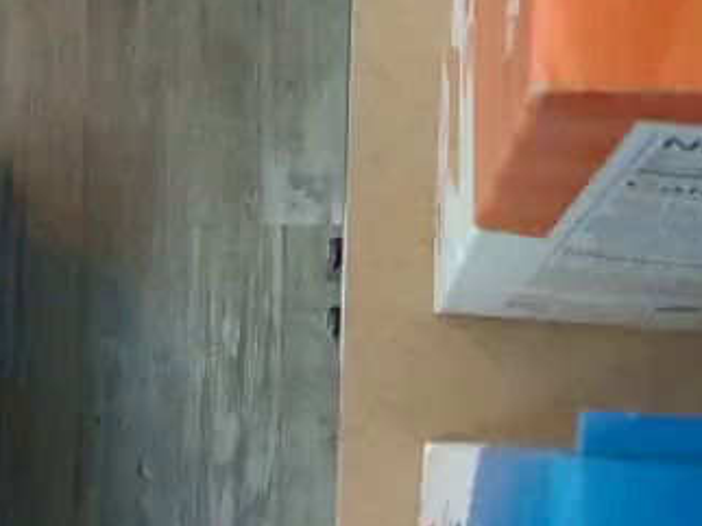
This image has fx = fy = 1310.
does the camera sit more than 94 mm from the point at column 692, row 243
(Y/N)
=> Y
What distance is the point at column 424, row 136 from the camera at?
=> About 338 mm
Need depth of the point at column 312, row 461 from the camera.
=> About 1035 mm
